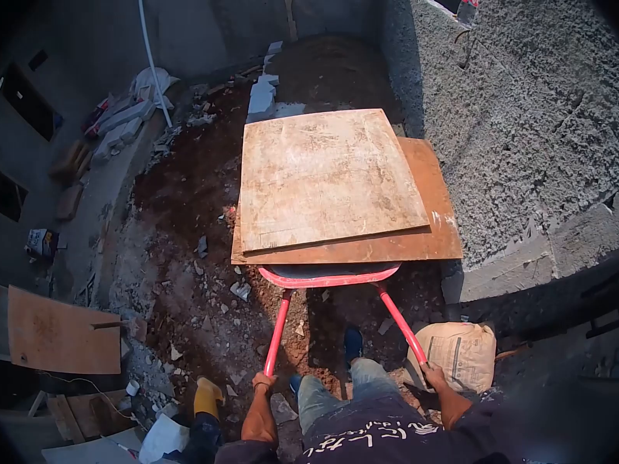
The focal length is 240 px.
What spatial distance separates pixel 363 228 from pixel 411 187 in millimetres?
311

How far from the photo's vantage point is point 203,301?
1483 millimetres

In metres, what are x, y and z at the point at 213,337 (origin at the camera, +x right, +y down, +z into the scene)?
(-0.641, 0.696, 1.379)

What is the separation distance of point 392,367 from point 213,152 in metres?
2.235

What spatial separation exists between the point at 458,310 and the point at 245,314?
1.296m

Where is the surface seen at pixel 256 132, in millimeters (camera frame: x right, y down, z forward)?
(-293, -550, 1210)

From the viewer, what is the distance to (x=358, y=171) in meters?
1.059

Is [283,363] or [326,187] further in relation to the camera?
[283,363]

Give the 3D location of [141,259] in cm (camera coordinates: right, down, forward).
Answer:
(-136.9, 20.9, 156.8)

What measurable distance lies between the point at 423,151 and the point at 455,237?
1.632 feet

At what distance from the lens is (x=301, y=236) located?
955 millimetres

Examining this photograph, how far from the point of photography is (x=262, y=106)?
5.991 ft

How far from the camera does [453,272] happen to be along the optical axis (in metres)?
1.083

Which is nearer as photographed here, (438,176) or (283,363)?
(438,176)

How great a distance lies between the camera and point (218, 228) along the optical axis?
1.595 m

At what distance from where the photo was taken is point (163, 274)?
60.02 inches

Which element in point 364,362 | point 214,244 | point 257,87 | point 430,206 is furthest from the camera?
point 257,87

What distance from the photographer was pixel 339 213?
0.974m

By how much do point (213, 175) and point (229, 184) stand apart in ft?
0.837

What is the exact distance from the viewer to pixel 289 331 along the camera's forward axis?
1.350 m

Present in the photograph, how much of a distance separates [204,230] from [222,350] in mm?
852

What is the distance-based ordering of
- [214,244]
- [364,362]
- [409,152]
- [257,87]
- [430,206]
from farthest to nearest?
[257,87]
[214,244]
[409,152]
[430,206]
[364,362]

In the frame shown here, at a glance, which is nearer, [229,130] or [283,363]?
[283,363]
